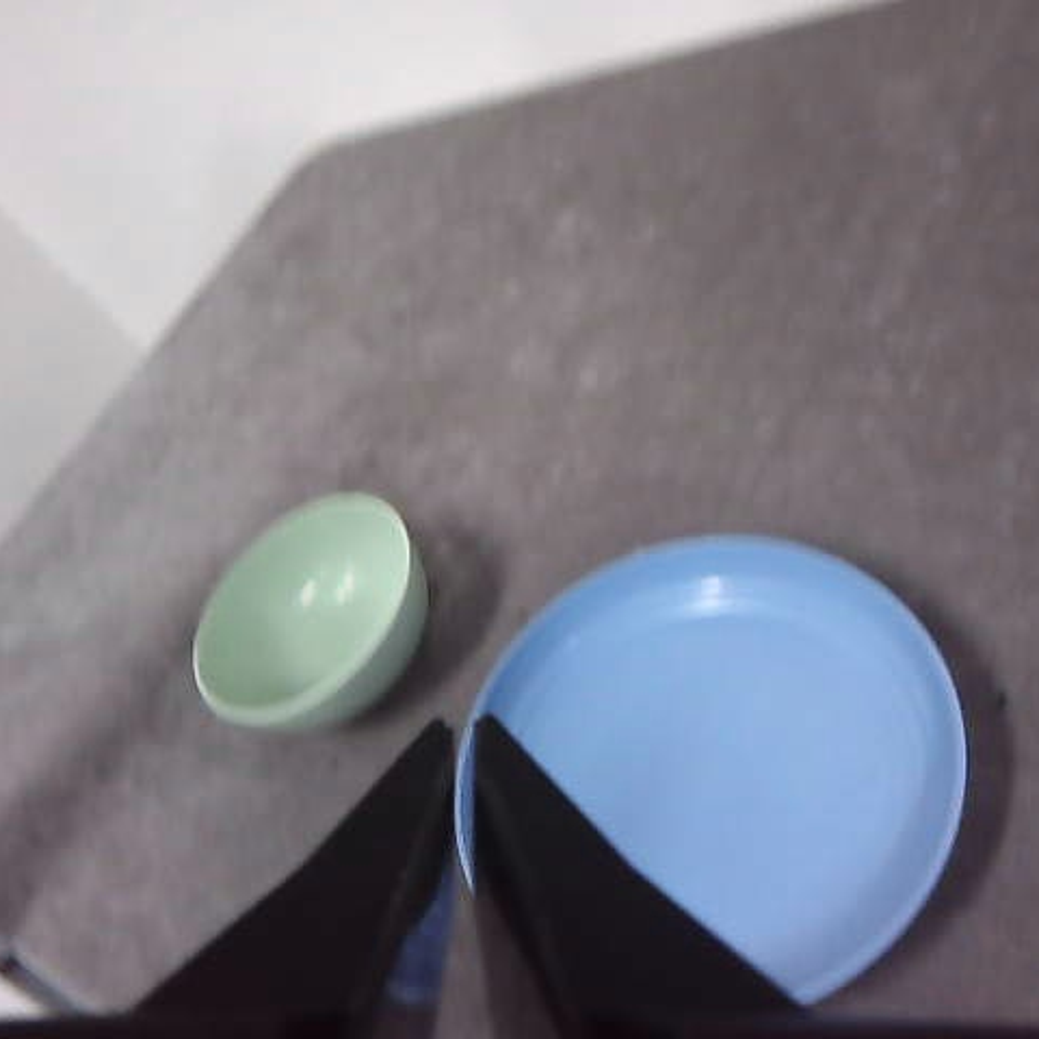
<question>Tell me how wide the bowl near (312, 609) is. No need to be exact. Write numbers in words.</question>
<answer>One hundred thirty-three millimetres.</answer>
